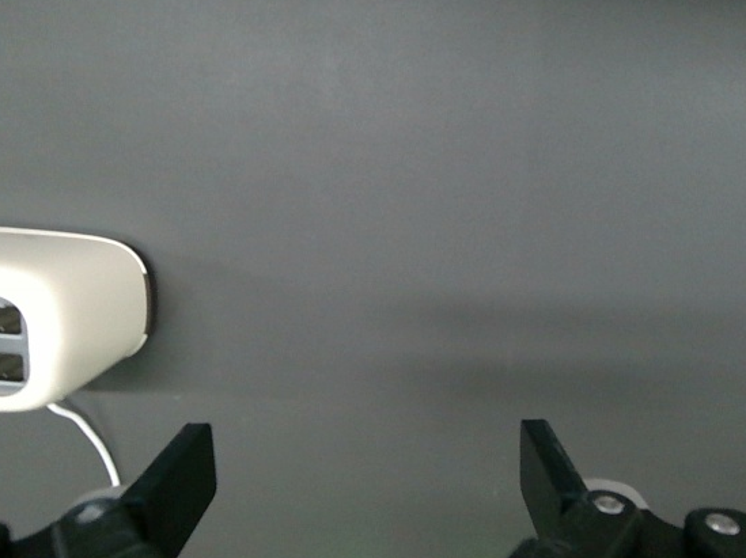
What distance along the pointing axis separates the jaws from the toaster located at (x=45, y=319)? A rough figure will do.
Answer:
10 in
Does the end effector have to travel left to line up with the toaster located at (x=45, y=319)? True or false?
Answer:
true
